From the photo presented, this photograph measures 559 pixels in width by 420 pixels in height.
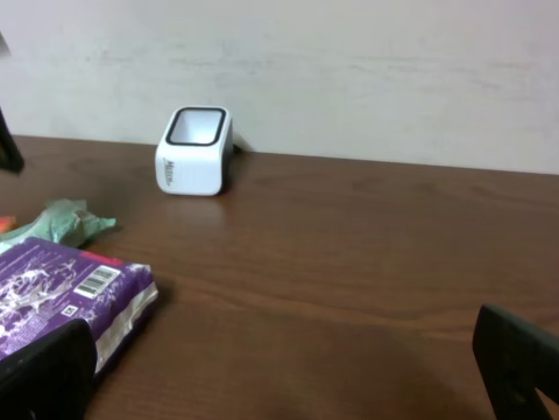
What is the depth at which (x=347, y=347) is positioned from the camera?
0.29 m

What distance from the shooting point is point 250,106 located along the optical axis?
586 mm

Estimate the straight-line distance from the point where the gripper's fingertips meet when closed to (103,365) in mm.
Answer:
213

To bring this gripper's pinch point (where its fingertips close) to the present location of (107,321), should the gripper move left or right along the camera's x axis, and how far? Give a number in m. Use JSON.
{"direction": "left", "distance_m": 0.117}

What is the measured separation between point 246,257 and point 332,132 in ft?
0.92

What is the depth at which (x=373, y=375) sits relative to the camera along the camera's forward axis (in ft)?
0.90

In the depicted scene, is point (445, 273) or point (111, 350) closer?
point (111, 350)

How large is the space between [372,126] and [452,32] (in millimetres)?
158

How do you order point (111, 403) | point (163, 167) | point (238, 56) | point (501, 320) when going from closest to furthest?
point (501, 320) → point (111, 403) → point (163, 167) → point (238, 56)

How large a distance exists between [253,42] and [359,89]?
0.546 ft

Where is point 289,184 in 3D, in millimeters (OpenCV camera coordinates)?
(14, -35, 527)

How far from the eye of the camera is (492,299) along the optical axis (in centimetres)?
33.7

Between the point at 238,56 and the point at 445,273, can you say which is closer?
the point at 445,273

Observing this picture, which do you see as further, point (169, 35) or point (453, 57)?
point (169, 35)

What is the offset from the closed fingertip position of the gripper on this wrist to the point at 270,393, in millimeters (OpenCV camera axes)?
(-5, 93, 166)

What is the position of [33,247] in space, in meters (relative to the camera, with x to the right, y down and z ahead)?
(-0.200, 0.031, 0.302)

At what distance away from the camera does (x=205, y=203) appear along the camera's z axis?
483 mm

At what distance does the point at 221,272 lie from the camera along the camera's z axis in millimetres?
369

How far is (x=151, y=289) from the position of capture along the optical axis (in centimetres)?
30.2

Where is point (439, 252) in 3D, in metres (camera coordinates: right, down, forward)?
(0.167, 0.044, 0.396)

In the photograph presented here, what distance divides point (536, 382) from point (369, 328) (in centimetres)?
24.6

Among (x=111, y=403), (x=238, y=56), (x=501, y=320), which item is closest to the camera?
(x=501, y=320)

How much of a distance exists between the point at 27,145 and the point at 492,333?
0.77 metres

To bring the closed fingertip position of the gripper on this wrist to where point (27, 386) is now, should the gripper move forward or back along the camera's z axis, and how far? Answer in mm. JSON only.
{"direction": "back", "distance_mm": 25}

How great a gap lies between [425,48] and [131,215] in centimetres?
44.0

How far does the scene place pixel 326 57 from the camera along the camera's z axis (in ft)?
1.75

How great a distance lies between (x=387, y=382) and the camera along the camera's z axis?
26.9 cm
